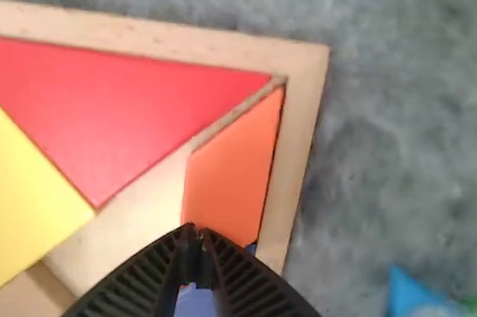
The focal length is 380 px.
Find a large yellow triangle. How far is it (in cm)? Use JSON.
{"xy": [14, 208], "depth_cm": 12.4}
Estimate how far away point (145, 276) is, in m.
0.099
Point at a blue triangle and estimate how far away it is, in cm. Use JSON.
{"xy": [409, 295], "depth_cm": 11.9}
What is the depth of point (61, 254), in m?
0.137
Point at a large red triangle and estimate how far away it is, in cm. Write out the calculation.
Location: (105, 114)
Opposite edges: (88, 200), (109, 53)
Size in the image = √((109 - 88)² + (200 - 53)²) = 148 px
Physical size ≈ 4.6 cm
Depth = focal length × physical size / size in the image = 380 × 4.6 / 148 = 11.8 cm
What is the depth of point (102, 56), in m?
0.107
